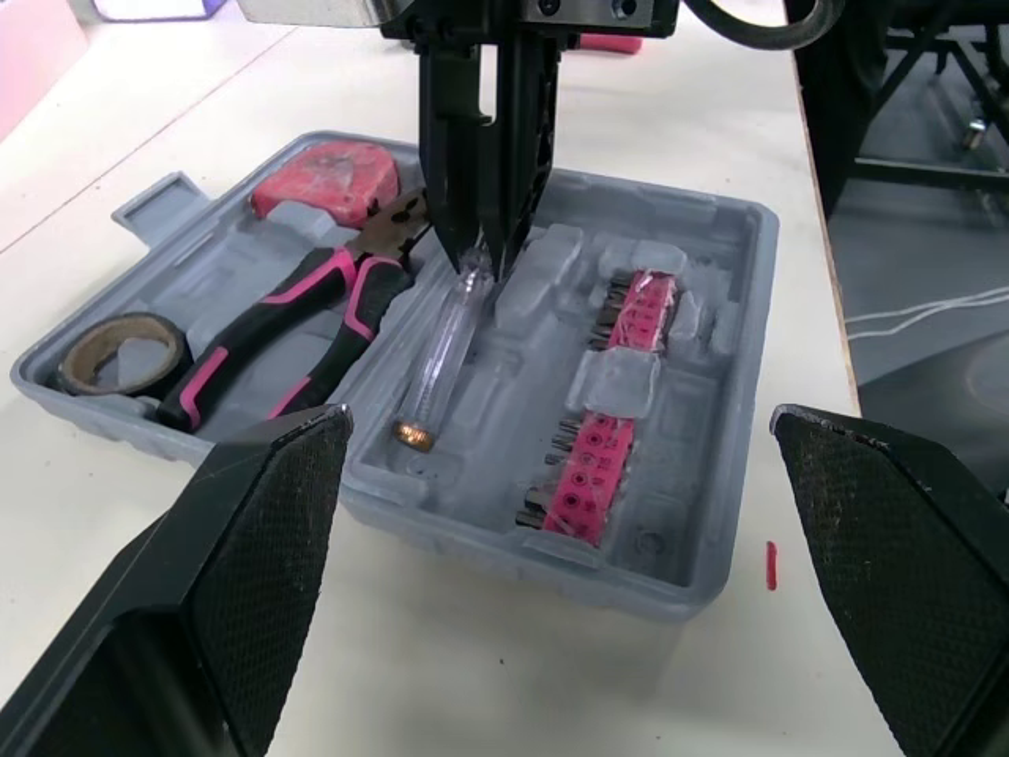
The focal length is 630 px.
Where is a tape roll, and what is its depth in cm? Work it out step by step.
Location: (100, 343)
Edge pixels: (69, 352), (192, 357)
Size in the image = √((192 - 69)² + (357 - 352)²) = 123 px
Actual size ≈ 4.4 cm
Depth = focal length × actual size / size in the image = 630 × 4.4 / 123 = 22.5 cm
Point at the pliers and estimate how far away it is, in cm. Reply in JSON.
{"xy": [369, 268], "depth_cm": 25.1}
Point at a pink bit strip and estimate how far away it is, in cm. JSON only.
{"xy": [218, 355], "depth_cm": 22.2}
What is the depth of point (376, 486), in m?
0.18
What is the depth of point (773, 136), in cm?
37.0
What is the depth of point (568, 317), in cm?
24.0
